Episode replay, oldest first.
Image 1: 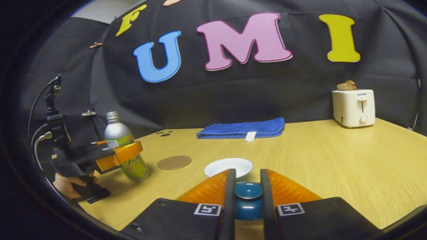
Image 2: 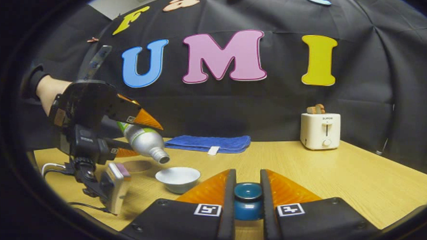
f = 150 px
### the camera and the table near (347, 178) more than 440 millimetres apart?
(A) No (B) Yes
A

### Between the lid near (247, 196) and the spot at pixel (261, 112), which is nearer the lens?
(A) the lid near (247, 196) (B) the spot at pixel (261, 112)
A

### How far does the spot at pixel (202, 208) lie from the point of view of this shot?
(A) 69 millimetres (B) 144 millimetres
A

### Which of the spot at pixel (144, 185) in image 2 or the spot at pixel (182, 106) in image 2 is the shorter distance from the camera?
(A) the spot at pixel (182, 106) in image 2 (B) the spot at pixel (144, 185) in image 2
B

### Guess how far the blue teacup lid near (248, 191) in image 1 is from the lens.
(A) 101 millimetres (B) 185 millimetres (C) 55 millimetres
A

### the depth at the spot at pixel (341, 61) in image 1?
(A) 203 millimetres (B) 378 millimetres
B

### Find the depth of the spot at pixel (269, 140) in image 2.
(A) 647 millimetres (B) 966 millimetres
A

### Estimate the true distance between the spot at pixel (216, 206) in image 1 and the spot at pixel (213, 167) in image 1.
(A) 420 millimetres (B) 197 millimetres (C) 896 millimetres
B

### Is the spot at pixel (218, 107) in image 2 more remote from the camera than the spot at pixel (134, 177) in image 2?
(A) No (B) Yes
B

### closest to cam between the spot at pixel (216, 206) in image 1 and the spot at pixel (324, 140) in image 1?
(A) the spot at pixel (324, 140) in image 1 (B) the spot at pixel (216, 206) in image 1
B

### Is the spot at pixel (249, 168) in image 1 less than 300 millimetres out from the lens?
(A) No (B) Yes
B

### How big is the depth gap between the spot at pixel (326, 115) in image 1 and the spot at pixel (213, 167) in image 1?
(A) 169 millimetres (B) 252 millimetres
B

